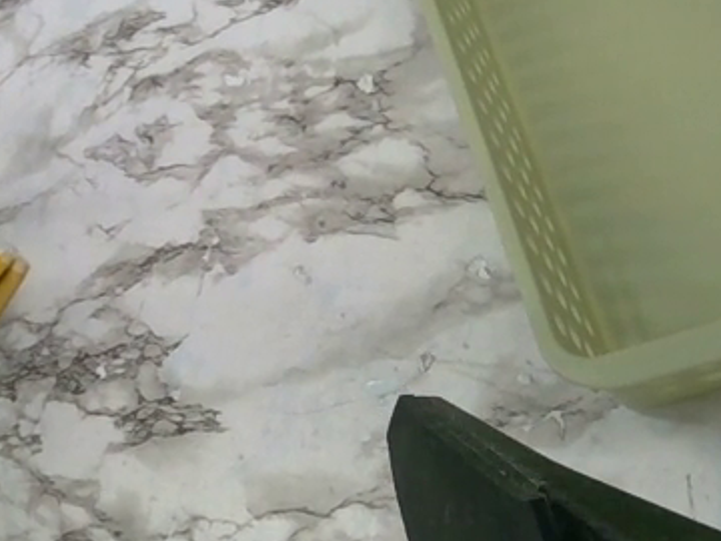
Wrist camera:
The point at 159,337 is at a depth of 45 centimeters.
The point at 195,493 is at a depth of 40 centimeters.
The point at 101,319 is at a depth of 47 centimeters.
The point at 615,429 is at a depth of 34 centimeters.
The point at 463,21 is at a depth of 38 centimeters.
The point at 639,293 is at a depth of 35 centimeters.
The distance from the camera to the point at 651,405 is 33 centimeters.
